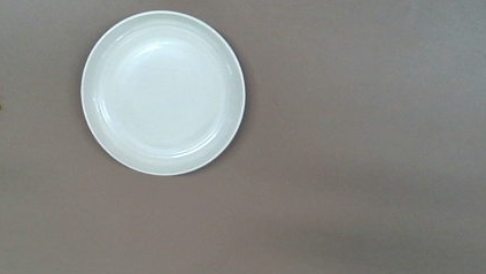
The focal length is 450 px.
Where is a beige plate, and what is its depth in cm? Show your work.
Location: (163, 92)
Opposite edges: (152, 12), (174, 175)
Size in the image = sqrt((174 - 152)**2 + (175 - 12)**2) = 164 px
True size ~ 20.0 cm
Depth = focal length * true size / size in the image = 450 * 20.0 / 164 = 54.9 cm
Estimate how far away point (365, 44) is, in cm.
53.7
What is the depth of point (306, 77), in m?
0.549
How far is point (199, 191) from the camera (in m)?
0.586
